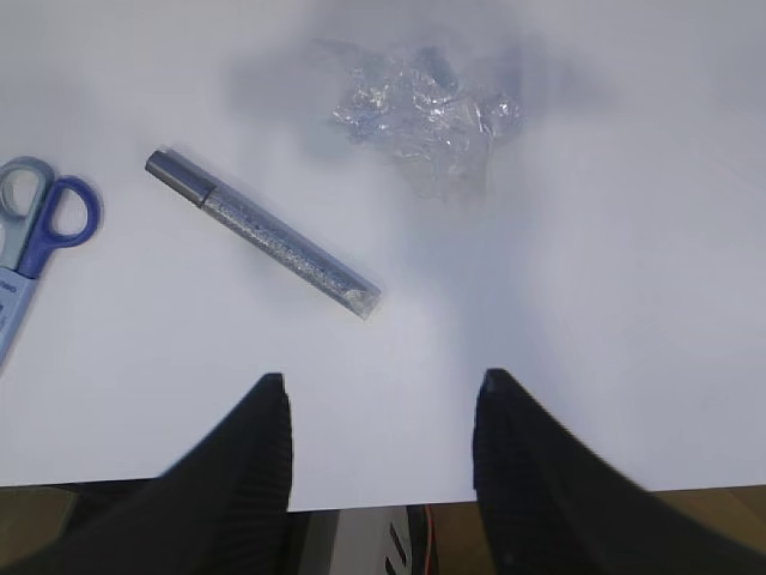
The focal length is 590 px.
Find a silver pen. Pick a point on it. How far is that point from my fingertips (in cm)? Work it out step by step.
Where the fingertips would meet: at (379, 388), depth ≈ 12.1 cm
Silver pen: at (222, 203), depth ≈ 28.6 cm
Forward = object depth − fingertip depth = 28.6 − 12.1 = 16.5 cm
Right of the fingertips ≈ -7.8 cm
Down from the fingertips ≈ -5.6 cm
Straight-line distance = √(forward² + right² + down²) = √(16.5² + (-7.8)² + (-5.6)²) = 19.1 cm
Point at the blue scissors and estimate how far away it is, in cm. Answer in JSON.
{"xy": [32, 238], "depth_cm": 29.6}
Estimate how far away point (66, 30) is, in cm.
28.4
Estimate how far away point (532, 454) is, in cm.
8.5
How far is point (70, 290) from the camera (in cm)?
30.7
